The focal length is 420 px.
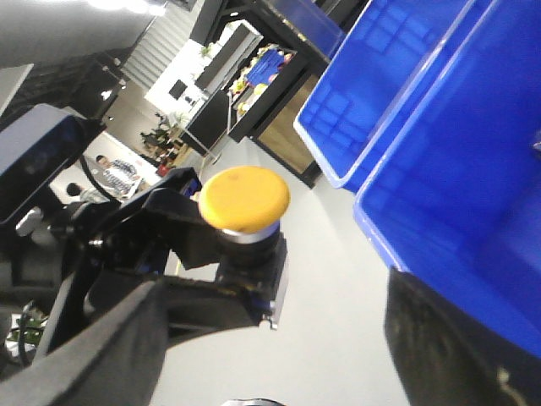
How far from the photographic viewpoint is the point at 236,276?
0.19 m

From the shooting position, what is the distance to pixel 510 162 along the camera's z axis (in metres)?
0.45

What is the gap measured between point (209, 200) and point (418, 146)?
331 mm

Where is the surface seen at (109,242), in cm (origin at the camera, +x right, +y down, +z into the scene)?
(-8.1, 2.5, 21.5)

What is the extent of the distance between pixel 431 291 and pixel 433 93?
0.37m

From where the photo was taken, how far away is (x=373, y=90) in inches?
34.86

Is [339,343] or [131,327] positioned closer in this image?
[131,327]

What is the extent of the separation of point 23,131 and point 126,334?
0.584ft

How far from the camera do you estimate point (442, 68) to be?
0.46 metres

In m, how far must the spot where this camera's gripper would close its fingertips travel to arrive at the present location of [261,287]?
0.07

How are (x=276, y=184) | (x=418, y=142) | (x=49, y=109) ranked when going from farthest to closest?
(x=418, y=142)
(x=49, y=109)
(x=276, y=184)

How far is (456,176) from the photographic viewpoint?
1.489 ft

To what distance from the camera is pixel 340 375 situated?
1375mm

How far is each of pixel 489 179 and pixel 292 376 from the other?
133.6 cm

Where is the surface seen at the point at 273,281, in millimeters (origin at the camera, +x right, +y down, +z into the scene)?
(2, 40, 189)

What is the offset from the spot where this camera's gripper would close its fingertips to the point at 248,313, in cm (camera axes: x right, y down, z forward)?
(-1.2, 2.2, 7.0)

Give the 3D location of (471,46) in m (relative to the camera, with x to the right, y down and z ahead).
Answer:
(0.198, -0.143, 0.409)

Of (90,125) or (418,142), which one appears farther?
(418,142)

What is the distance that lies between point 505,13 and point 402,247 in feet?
0.80

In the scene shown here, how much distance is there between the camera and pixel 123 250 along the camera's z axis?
224 mm

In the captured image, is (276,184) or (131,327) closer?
(131,327)

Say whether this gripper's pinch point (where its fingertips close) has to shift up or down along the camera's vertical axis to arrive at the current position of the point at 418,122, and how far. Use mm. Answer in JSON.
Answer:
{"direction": "up", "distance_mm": 105}

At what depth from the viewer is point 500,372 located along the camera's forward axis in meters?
0.07

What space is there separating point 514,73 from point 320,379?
126.4cm

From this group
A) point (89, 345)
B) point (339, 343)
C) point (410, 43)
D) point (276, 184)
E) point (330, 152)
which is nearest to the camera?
point (89, 345)

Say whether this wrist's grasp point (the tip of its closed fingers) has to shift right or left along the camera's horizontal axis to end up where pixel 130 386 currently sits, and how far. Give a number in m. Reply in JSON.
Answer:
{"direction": "left", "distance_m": 0.033}

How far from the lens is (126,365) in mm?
88
